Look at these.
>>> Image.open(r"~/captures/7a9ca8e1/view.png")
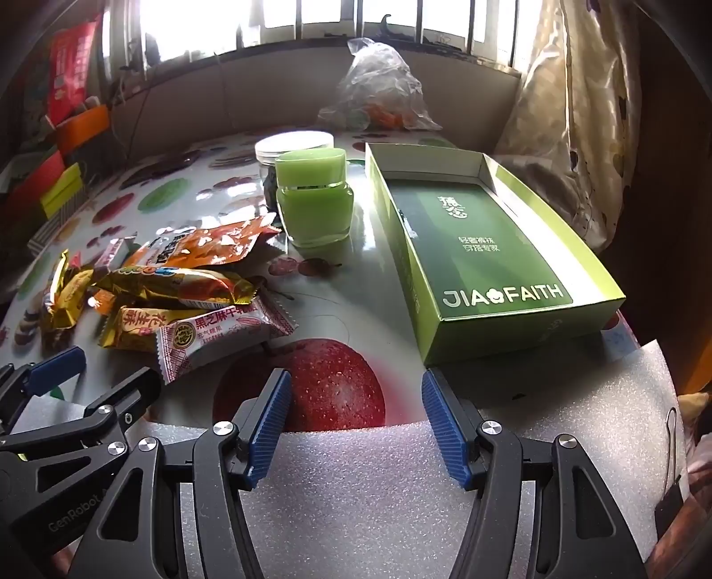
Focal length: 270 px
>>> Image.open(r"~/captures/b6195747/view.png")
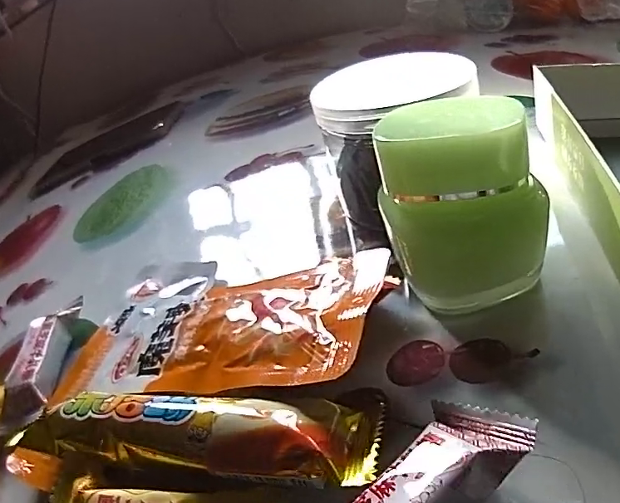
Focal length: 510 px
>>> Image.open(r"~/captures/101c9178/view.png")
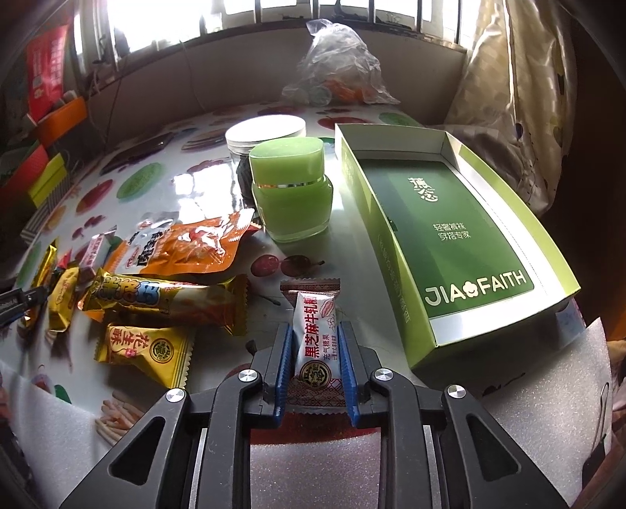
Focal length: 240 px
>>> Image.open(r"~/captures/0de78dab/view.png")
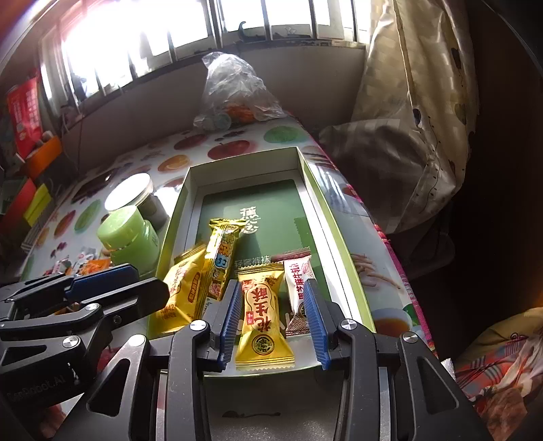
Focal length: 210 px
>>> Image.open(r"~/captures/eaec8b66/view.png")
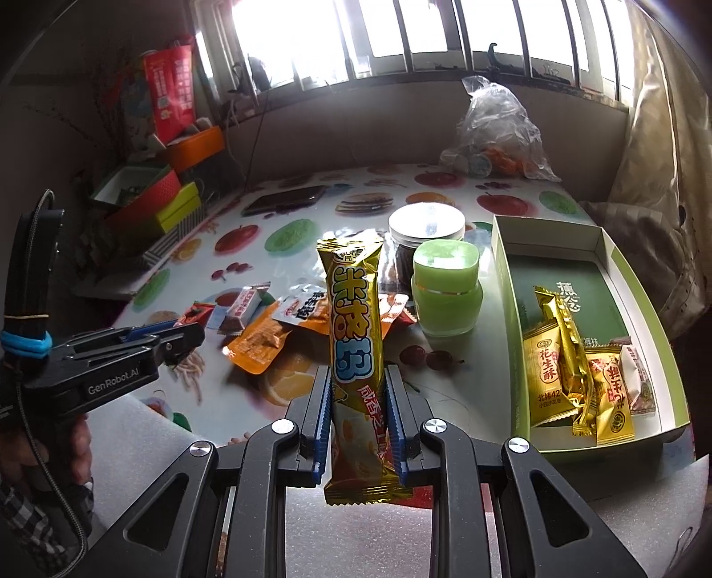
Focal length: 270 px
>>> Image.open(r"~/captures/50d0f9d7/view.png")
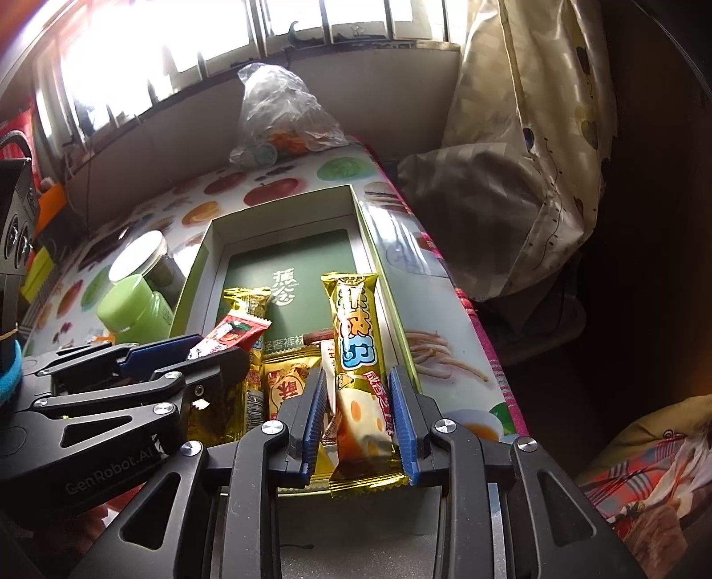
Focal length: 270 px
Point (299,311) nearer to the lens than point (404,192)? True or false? True
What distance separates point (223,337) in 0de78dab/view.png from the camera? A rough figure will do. 7 cm
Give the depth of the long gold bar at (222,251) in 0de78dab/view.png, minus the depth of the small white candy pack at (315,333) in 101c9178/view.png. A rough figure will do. 7 cm
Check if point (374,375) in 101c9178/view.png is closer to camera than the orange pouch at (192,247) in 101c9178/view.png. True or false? True
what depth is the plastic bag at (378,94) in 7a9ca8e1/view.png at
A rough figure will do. 40 cm
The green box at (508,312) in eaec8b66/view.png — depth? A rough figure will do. 20 cm
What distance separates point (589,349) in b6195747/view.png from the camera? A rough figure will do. 14 cm
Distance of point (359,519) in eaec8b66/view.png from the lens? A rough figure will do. 12 cm
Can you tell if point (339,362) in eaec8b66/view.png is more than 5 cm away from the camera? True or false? True
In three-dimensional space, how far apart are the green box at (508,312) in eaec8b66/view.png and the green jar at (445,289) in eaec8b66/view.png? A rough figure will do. 7 cm
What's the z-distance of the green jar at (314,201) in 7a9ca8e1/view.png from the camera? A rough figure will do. 17 cm
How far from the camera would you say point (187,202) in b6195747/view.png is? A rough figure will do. 31 cm
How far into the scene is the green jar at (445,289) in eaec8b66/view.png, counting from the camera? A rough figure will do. 18 cm
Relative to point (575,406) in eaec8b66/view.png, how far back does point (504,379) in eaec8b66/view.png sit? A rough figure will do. 6 cm
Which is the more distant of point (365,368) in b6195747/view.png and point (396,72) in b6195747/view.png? Point (396,72) in b6195747/view.png
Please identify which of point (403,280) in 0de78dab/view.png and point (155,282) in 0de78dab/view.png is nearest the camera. Point (155,282) in 0de78dab/view.png
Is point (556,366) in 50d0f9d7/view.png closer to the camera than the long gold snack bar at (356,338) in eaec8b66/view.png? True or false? False
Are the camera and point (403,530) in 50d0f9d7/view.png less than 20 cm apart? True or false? True
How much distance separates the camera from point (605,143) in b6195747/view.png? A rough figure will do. 23 cm
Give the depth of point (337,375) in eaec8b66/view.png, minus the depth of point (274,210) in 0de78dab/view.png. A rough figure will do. -12 cm
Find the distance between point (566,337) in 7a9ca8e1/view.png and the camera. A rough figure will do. 13 cm
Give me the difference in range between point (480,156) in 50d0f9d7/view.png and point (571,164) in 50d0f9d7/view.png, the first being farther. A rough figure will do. 11 cm
